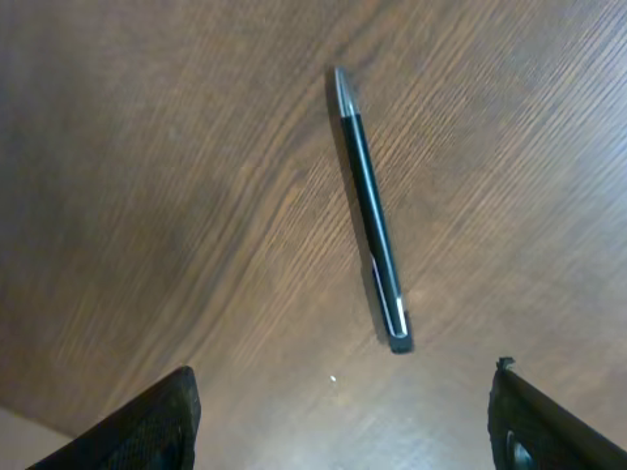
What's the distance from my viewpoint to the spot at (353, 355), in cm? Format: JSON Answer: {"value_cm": 22.7}
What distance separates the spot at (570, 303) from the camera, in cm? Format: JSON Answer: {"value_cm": 19.6}
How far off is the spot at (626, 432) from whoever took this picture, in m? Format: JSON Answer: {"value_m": 0.213}
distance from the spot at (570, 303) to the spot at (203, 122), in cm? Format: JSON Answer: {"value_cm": 19.4}
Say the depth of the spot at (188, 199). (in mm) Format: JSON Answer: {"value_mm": 213}
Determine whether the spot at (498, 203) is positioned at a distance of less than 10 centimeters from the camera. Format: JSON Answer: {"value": false}
